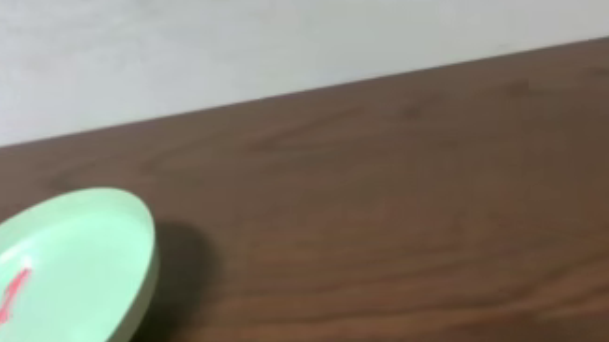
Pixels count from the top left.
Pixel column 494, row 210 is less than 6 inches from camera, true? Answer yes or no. No
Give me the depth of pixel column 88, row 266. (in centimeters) 40.2 centimeters
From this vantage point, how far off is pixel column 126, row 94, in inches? 25.4 inches
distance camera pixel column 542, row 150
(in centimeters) 42.7 centimeters
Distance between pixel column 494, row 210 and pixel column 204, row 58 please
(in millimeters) 346 millimeters
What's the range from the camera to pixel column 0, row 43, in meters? 0.627 meters
